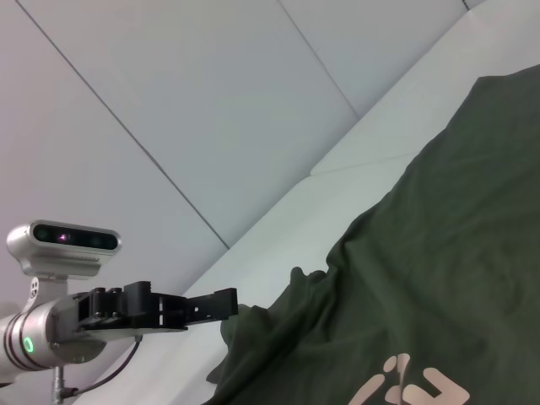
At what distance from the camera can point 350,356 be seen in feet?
1.296

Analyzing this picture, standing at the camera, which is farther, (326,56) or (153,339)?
(326,56)

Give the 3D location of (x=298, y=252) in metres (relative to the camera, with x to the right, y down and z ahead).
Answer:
(0.031, 0.064, 0.679)

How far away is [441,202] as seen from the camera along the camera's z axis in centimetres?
51.7

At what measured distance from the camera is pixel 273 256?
28.75 inches

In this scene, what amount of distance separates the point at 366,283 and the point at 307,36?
0.694 m

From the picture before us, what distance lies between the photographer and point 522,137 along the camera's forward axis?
51.9 centimetres

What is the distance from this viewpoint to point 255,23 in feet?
3.160

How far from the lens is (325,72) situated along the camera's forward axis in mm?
1028

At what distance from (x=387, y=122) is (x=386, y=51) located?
0.268 metres

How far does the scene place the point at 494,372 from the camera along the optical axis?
0.305 m

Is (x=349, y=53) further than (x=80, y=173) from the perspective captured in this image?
Yes

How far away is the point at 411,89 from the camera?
95.7 cm

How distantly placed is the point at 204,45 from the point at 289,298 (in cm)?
56.5

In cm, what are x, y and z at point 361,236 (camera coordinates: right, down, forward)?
(9.4, 3.5, 55.7)

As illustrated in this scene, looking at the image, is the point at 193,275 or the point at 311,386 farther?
the point at 193,275

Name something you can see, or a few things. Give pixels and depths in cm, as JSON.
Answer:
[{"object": "shirt", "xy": [439, 253], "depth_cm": 44.5}]

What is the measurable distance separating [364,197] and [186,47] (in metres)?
0.442
